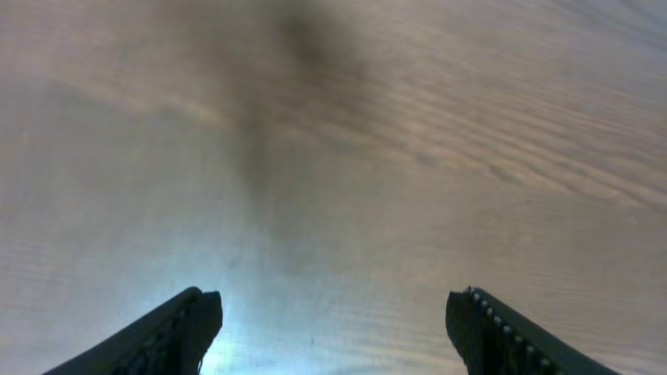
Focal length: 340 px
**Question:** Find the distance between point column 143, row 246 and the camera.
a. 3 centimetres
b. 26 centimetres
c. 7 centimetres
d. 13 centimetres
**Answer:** b.

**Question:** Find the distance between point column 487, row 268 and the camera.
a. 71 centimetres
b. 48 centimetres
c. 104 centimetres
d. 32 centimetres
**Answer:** d.

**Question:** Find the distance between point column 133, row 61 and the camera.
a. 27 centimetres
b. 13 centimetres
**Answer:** a.

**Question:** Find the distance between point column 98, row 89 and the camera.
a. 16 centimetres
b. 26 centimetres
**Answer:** b.

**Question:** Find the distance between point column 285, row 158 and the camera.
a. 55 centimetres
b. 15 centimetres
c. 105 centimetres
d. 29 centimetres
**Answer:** d.

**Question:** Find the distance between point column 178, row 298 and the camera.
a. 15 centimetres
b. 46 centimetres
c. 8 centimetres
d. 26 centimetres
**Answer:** c.

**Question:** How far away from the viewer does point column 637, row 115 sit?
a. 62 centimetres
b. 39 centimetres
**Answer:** b.

